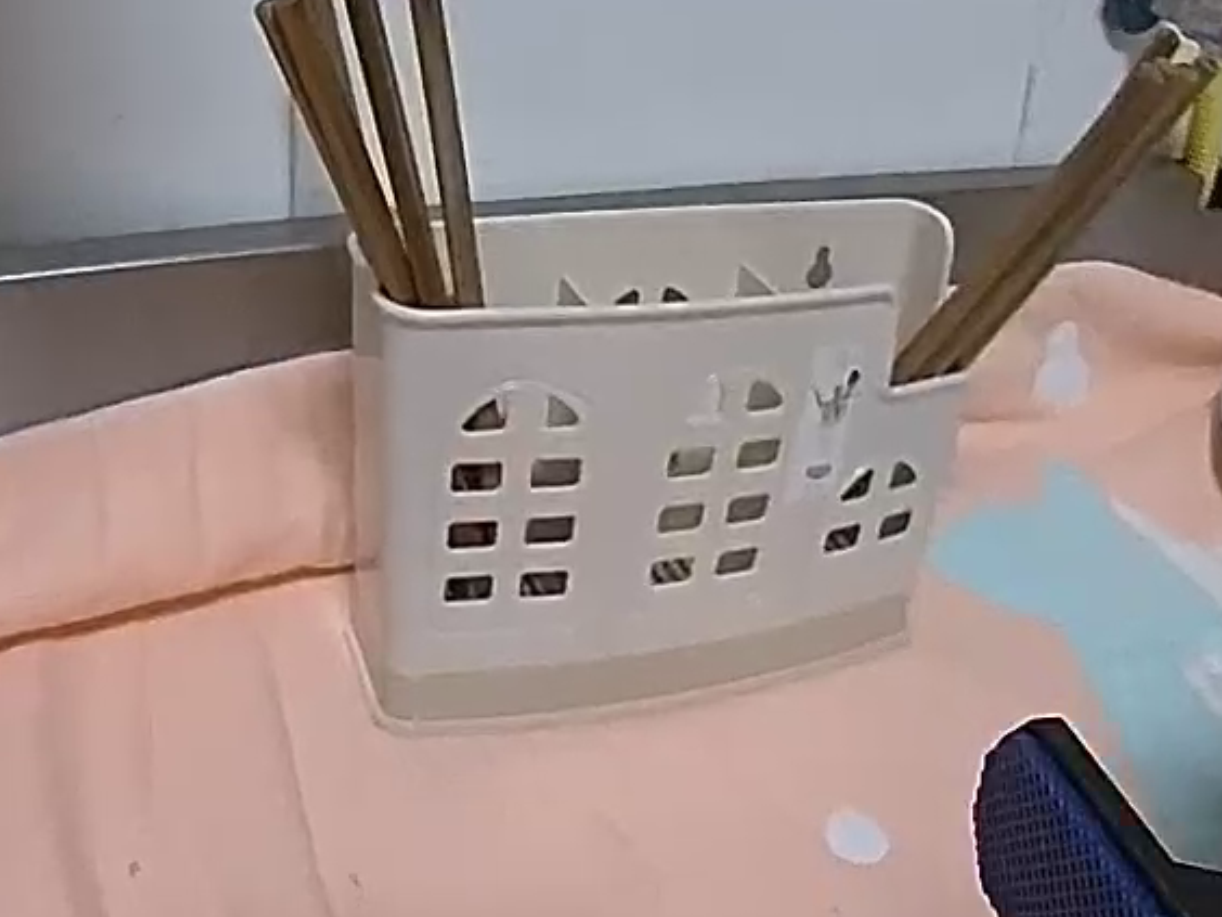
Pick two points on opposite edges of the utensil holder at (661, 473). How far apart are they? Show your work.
Physical size ≈ 15.3 cm
Opposite edges: (642, 208), (666, 696)
Size in the image = √((666 - 642)² + (696 - 208)²) = 489 px
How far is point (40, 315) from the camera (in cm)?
42.3
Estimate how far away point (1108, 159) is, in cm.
31.8
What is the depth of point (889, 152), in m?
0.54
